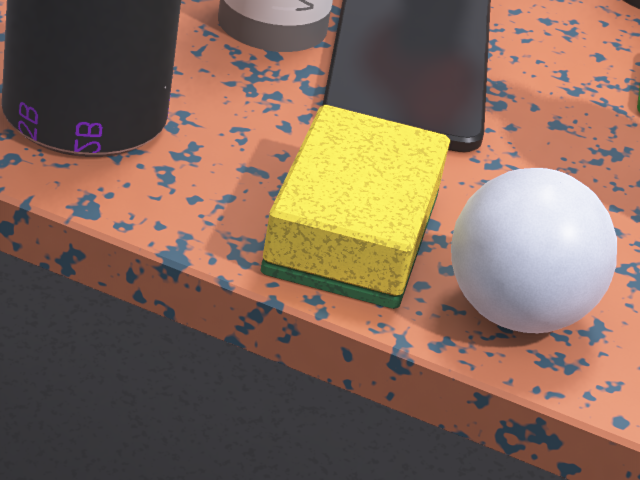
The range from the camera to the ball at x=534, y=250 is 69 cm.
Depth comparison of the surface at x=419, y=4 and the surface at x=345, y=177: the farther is the surface at x=419, y=4.
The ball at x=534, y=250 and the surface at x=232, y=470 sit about 126 cm from each other.
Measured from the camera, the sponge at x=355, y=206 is 73 cm away.
